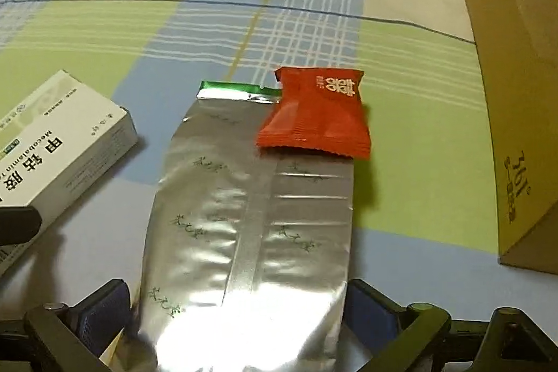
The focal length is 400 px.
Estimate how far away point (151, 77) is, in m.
0.247
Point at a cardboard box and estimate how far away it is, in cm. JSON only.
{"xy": [65, 135], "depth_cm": 19.3}
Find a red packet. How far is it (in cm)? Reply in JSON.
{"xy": [317, 111], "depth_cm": 14.9}
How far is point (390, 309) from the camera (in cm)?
10.1
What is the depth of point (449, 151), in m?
0.195
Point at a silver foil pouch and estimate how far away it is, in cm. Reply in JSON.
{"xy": [243, 285], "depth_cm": 12.0}
